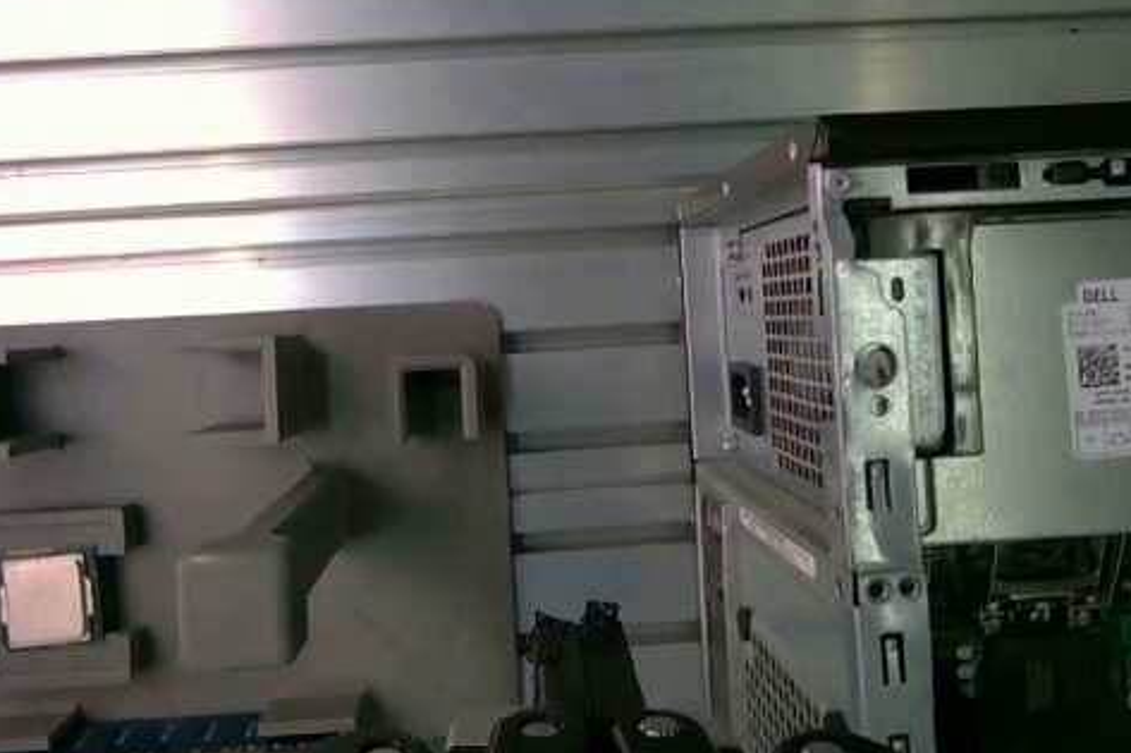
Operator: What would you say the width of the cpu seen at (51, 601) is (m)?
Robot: 0.034 m
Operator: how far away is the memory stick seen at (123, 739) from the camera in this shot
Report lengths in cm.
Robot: 34.8 cm
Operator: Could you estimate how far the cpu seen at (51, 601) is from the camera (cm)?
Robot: 34.9 cm
